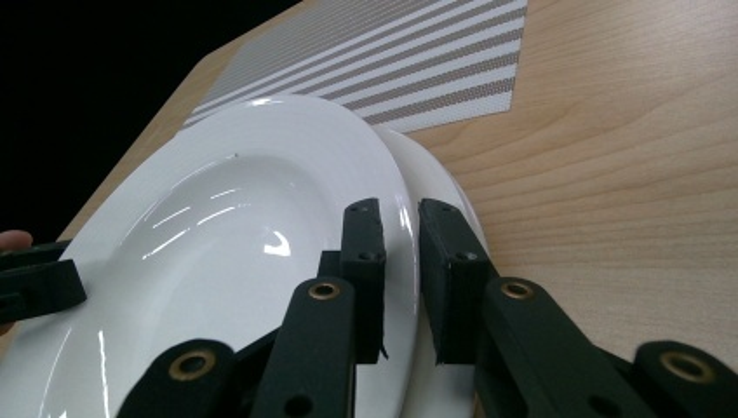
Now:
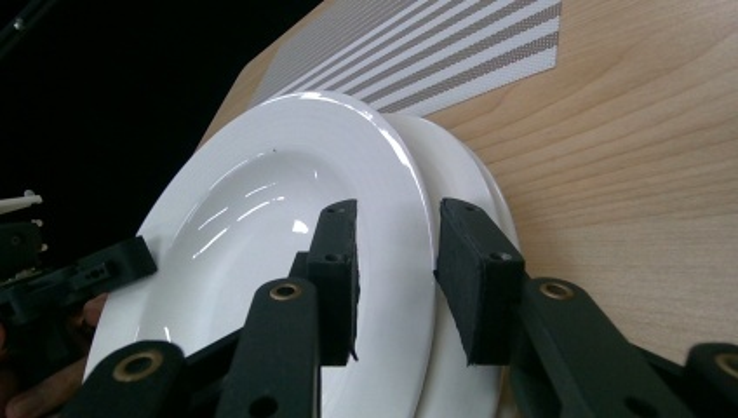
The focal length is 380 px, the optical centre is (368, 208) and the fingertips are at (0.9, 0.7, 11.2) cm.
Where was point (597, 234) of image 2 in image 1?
[534, 274]
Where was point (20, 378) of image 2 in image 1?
out of view
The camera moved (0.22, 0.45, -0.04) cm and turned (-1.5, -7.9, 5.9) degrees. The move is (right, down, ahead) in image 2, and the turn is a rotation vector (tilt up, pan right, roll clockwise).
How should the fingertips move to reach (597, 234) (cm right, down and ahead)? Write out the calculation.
Match in image 1: (534, 274)
Lens distortion: small
With the camera's turn undone = (534, 274) rotated by (1.5, 7.9, -5.9) degrees = (606, 247)
Shift in y = 247 - 234 = 13 px
Pixels from centre = 247 - 208 = 39 px
Depth = (focal length * move down - pixels from centre * move ahead) / shift = (380 * 0.45 - 39 * (-0.04)) / 13 = (171 - (-1.56)) / 13 = 172.56 / 13 = 13.3 cm
Right of the camera = (x - centre x) * depth / focal length = (597 - 368) * 13.3 / 380 = 8.0 cm
Down from the camera = (y - centre y) * depth / focal length = (234 - 208) * 13.3 / 380 = 0.9 cm
Offset = (right, down, depth) - fingertips = (8.0, 0.9, 13.3) - (0.9, 0.7, 11.2) = (7.1, 0.2, 2.1) cm
Is that point where the fingertips would close? no
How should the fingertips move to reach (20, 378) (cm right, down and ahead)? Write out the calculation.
Match in image 1: out of view, so can't triangulate
Depth ~ 22.7 cm
Right of the camera ~ -21.0 cm
Down from the camera ~ 10.2 cm
Offset = (right, down, depth) - fingertips = (-21.0, 10.2, 22.7) - (0.9, 0.7, 11.2) = (-21.9, 9.5, 11.5) cm
Is that point where the fingertips would close? no
